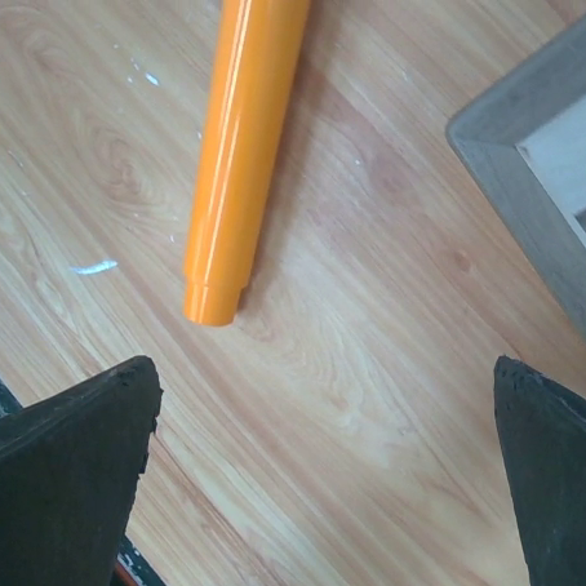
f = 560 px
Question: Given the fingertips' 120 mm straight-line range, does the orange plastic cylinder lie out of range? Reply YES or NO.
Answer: YES

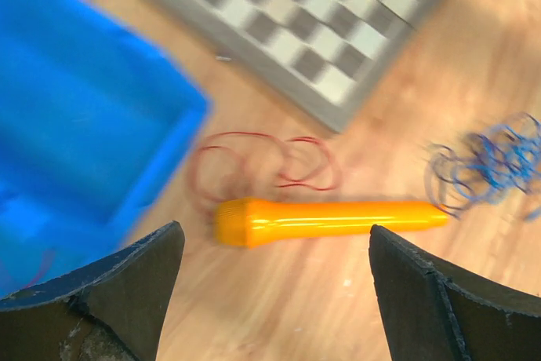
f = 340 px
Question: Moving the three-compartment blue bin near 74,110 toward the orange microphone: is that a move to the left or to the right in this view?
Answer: Right

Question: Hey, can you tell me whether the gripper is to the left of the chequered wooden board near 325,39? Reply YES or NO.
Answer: YES

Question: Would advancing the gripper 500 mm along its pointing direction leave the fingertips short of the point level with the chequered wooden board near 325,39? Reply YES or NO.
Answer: NO

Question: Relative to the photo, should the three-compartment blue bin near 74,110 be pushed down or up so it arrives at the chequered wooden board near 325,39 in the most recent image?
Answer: Up

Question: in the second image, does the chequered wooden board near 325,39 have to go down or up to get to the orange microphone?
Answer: Down

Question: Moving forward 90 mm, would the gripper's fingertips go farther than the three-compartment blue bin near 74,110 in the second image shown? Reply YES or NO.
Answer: NO

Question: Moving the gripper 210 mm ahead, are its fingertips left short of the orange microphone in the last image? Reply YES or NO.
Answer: NO

